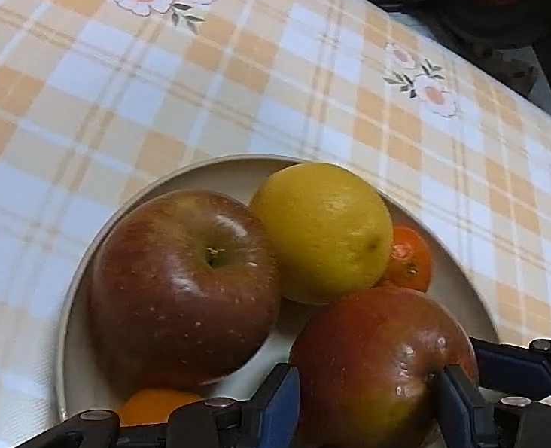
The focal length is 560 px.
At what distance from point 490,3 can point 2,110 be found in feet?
4.361

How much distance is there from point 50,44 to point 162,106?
0.069 meters

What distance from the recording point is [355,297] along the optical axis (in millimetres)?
168

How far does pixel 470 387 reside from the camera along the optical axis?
0.414 ft

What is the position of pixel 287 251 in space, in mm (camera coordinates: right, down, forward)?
(4, 10, 200)

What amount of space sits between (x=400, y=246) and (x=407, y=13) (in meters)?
1.372

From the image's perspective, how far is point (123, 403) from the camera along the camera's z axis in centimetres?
18.0

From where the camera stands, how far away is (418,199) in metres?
0.318

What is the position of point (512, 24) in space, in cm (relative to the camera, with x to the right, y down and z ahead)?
(57.2, -50.4, 124.5)

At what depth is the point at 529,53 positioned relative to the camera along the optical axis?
1.365 meters

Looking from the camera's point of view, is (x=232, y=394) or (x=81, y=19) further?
(x=81, y=19)

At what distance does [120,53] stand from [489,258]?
9.46 inches

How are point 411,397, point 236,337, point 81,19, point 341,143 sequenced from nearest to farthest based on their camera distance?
1. point 411,397
2. point 236,337
3. point 81,19
4. point 341,143

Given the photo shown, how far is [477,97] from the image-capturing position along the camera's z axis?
41.5 cm

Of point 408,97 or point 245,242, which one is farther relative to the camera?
point 408,97

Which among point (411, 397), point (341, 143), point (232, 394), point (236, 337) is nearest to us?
point (411, 397)

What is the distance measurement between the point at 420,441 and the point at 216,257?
0.267 ft

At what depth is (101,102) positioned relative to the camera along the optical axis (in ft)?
0.837

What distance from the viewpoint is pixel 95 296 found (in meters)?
0.168

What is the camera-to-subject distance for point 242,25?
1.082 feet

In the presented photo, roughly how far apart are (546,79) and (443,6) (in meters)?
0.339

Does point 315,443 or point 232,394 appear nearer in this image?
point 315,443

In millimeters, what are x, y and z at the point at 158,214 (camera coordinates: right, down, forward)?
(-36, -3, 170)
